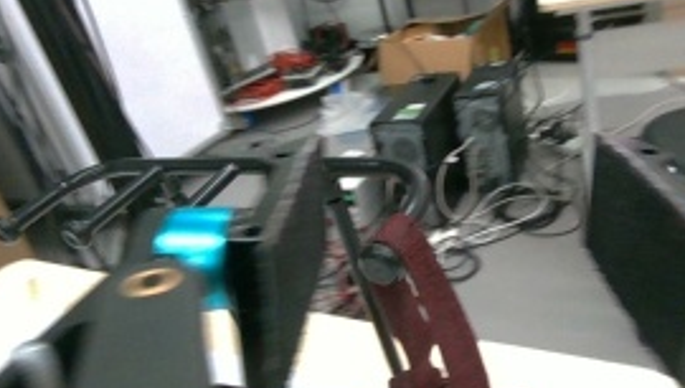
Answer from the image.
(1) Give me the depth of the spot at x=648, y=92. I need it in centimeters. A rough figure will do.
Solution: About 204 cm.
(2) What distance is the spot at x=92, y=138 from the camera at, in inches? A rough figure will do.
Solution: About 54 in.
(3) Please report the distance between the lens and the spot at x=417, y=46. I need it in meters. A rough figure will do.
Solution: About 2.44 m.
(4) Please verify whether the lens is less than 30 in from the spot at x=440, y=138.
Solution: No.
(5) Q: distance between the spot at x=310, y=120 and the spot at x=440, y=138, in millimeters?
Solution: About 1221 mm.
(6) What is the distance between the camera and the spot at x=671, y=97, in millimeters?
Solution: About 1949 mm.
